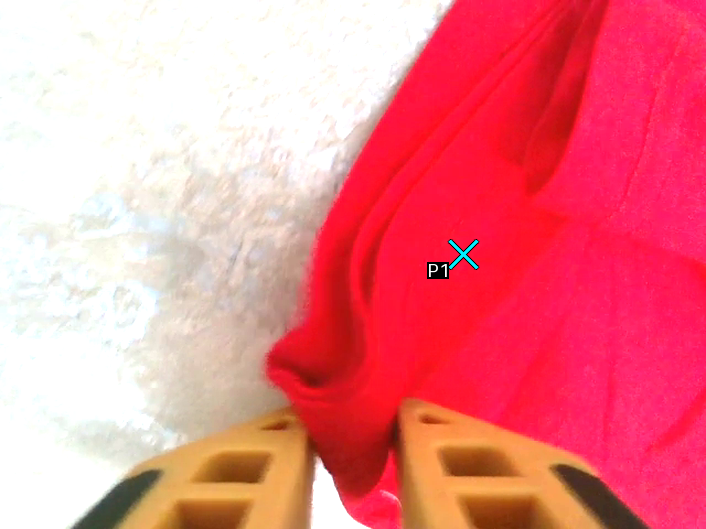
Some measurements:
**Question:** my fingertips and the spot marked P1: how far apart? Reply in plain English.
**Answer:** The spot marked P1 is 43 mm away.

